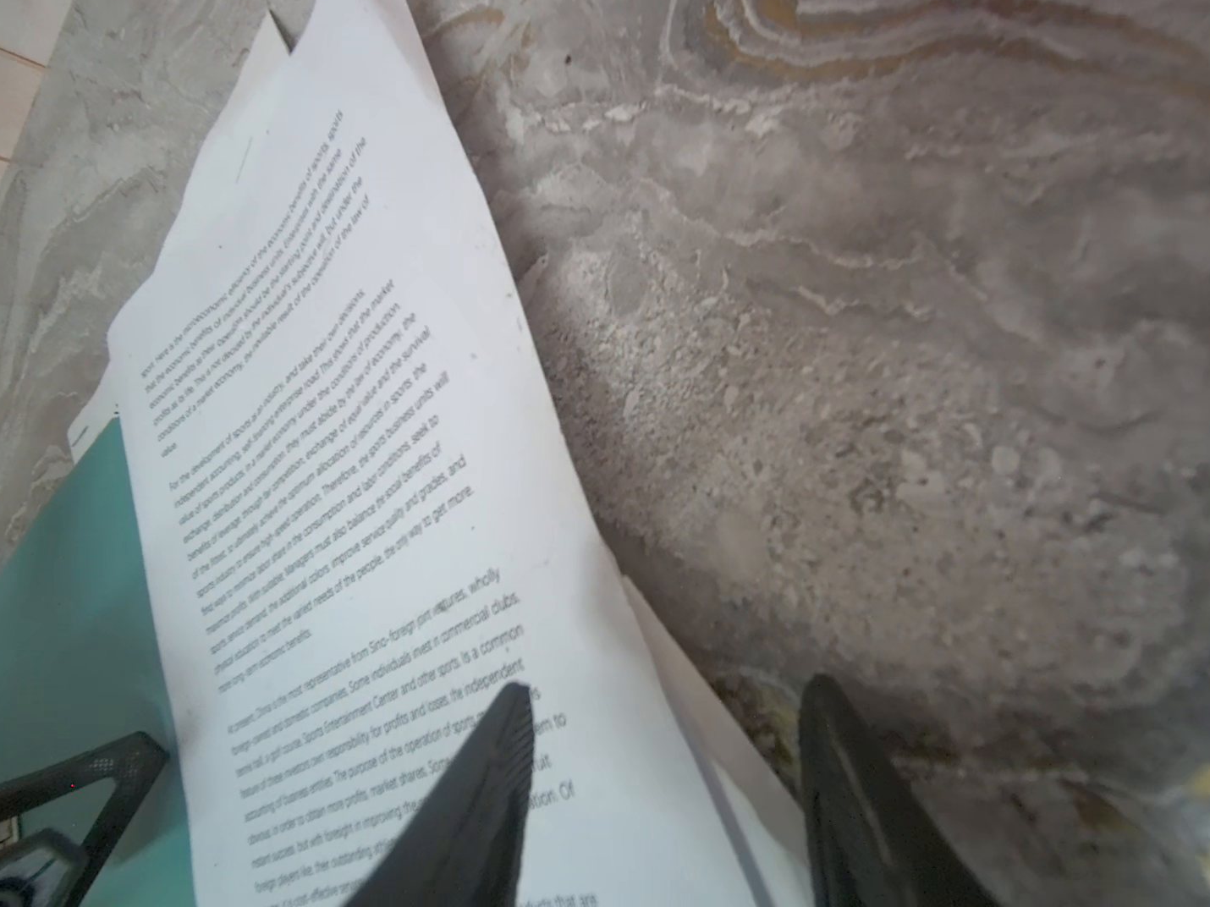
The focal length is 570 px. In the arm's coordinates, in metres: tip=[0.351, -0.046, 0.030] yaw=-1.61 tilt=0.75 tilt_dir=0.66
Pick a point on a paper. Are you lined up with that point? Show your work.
Paper: pixel (381, 566)
Going straight down, the gripper lands at: (693, 676)
Error right in the picture: about -0.090 m
Error up in the picture: about 0.012 m
Picture right, in the arm's axes = (cos(yaw), sin(yaw)) = (cos(-1.61), sin(-1.61)) = (-0.039, -0.999)
Picture up, in the arm's axes = (-sin(yaw), cos(yaw)) = (0.999, -0.039)
Move = error right * picture right + error up * picture up = -0.090 * (-0.039, -0.999) + 0.012 * (0.999, -0.039) = (0.015, 0.089) m
New position = tip + move = (0.351, -0.046) + (0.015, 0.089) = (0.366, 0.043) m
Length of the move = sqrt(0.015^2 + 0.089^2) = 0.090 m
Lined up (within 0.02 m)? 0.090 >= 0.02, so no
